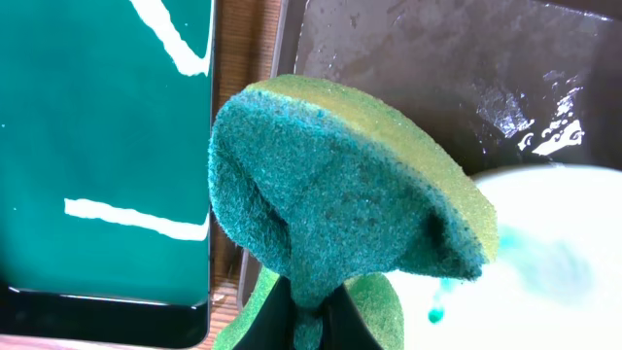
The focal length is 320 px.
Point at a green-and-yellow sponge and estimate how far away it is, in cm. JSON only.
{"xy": [346, 199], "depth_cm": 6.8}
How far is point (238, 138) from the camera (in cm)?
7.1
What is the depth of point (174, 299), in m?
0.260
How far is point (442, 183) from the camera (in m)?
0.069
